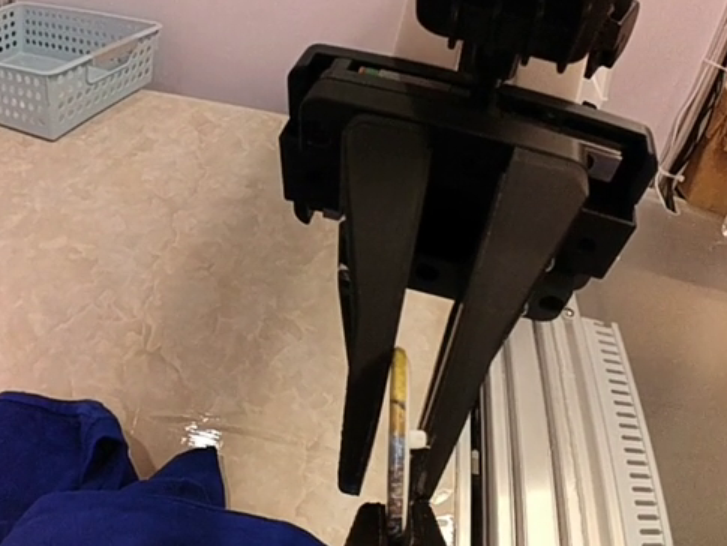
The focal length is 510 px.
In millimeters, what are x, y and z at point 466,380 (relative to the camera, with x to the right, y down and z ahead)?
(20, 21, 100)

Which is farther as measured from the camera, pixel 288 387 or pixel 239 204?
pixel 239 204

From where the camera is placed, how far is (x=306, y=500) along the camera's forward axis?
0.892ft

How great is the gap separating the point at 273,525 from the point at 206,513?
0.03 metres

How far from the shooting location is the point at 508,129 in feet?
0.38

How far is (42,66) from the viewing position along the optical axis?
0.62 meters

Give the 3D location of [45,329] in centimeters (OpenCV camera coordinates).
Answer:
(-21.9, 4.0, 31.7)

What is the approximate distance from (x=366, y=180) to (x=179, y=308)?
28.5 cm

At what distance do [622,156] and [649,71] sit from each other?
0.59 metres

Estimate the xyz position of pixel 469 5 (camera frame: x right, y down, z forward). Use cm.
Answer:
(1.9, -4.8, 8.4)

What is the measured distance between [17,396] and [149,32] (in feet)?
1.56

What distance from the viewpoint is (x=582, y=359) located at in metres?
0.39

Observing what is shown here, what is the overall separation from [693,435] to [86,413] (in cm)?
41.7

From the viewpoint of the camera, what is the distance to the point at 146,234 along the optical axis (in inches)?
16.14

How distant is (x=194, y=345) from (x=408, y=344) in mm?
149

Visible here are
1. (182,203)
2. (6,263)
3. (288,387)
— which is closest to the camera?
(288,387)

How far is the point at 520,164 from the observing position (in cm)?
10.9

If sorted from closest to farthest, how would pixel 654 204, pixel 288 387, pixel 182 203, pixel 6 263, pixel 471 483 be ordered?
pixel 471 483 < pixel 288 387 < pixel 6 263 < pixel 182 203 < pixel 654 204

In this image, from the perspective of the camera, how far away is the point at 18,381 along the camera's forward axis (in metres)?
0.28

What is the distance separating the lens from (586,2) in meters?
0.07

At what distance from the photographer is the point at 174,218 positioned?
0.43 meters

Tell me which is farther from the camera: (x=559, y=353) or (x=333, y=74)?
(x=559, y=353)

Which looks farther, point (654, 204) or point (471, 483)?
point (654, 204)
